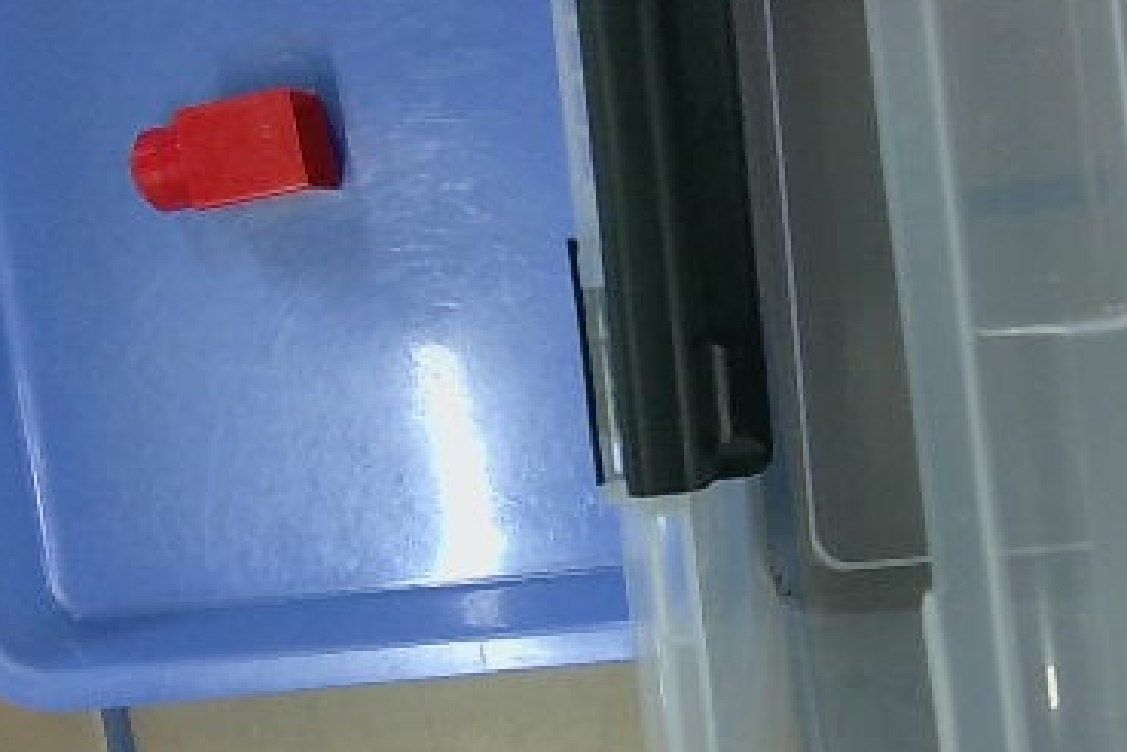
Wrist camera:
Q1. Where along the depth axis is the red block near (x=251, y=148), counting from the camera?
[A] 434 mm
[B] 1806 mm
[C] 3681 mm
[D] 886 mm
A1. [A]

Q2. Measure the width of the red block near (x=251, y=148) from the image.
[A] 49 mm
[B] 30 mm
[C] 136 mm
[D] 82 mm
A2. [B]

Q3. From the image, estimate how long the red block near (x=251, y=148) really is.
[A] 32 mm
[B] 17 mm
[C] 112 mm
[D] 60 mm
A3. [D]

